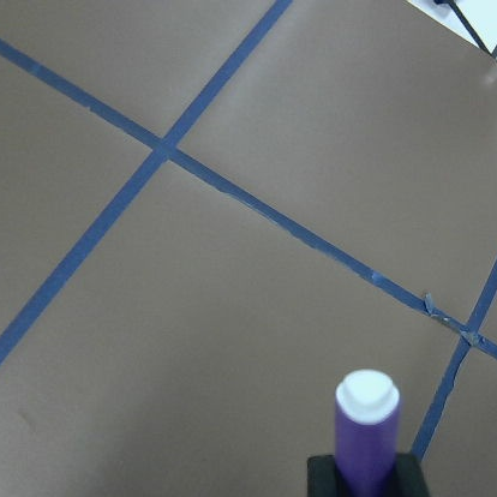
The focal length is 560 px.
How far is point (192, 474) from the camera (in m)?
0.32
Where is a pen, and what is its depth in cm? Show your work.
Pixel: (363, 438)
Endpoints: (338, 472), (390, 473)
Span in the image = sqrt((390 - 338)**2 + (473 - 472)**2) = 52 px
Physical span ~ 1.3 cm
Distance from the camera = focal length * physical span / span in the image = 560 * 1.3 / 52 = 14.0 cm
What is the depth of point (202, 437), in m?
0.33
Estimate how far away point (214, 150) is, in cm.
38.3
